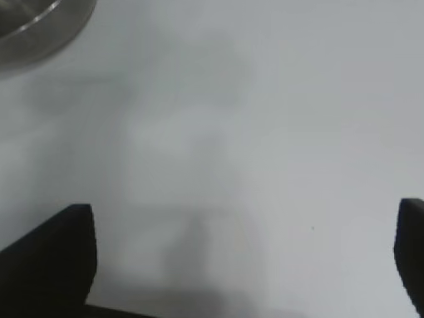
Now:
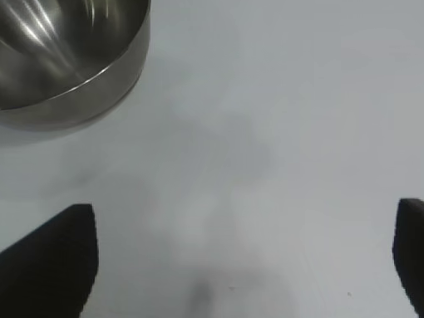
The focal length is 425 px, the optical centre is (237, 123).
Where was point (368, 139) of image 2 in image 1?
[341, 75]
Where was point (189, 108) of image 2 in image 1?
[152, 44]
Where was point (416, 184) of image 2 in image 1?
[387, 122]
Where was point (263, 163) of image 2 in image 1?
[233, 105]
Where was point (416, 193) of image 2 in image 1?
[385, 132]
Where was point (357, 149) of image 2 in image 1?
[330, 86]
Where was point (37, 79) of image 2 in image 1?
out of view
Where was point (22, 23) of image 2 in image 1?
out of view
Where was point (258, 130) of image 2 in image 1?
[227, 68]
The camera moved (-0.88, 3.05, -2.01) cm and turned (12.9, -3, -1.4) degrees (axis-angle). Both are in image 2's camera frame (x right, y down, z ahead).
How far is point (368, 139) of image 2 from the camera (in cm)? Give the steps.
Same point in image 1: (341, 75)
Lens distortion: small
With the camera's turn undone = (341, 75) rotated by (-12.9, 3, 1.4) degrees = (365, 174)
Disparity in y = 174 − 139 = 35 px
Pixels from centre = 174 − 123 = 51 px
Depth = (focal length × move down − pixels from centre × move ahead) ÷ disparity = (425 × 3.05 − 51 × (-2.01)) ÷ 35 = (1296.25 − (-102.51)) ÷ 35 = 1398.76 ÷ 35 = 40.0 cm
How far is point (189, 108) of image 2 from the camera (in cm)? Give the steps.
Same point in image 1: (152, 44)
Lens distortion: small
With the camera's turn undone = (152, 44) rotated by (-12.9, 3, 1.4) degrees = (177, 139)
Disparity in y = 139 − 108 = 31 px
Pixels from centre = 139 − 123 = 16 px
Depth = (focal length × move down − pixels from centre × move ahead) ÷ disparity = (425 × 3.05 − 16 × (-2.01)) ÷ 31 = (1296.25 − (-32.16)) ÷ 31 = 1328.41 ÷ 31 = 42.9 cm
